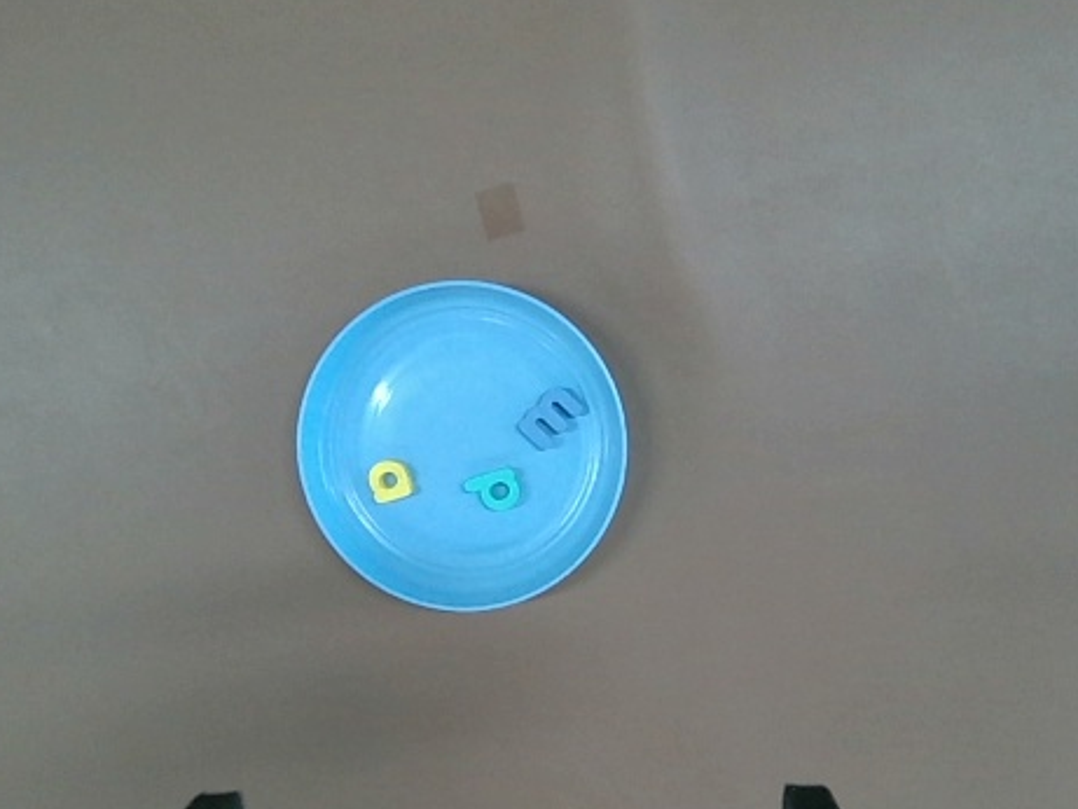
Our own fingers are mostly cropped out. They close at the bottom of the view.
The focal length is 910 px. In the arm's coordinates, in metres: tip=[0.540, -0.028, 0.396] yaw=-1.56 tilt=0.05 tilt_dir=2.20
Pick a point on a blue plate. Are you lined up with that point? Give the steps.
Blue plate: at (461, 417)
Going straight down, the gripper lands at: (587, 487)
Gap right in the image ≈ -0.077 m
Gap up in the image ≈ 0.045 m
Image right, in the arm's axes = (cos(yaw), sin(yaw)) = (cos(-1.56), sin(-1.56)) = (0.011, -1.000)
Image up, in the arm's axes = (-sin(yaw), cos(yaw)) = (1.000, 0.011)
Move = gap right × image right + gap up × image up = -0.077 × (0.011, -1.000) + 0.045 × (1.000, 0.011) = (0.044, 0.077) m
New position = tip + move = (0.540, -0.028) + (0.044, 0.077) = (0.584, 0.049) m
Distance to move = √(0.044² + 0.077²) = 0.089 m
Lined up (within 0.02 m)? 0.089 ≥ 0.02, so no
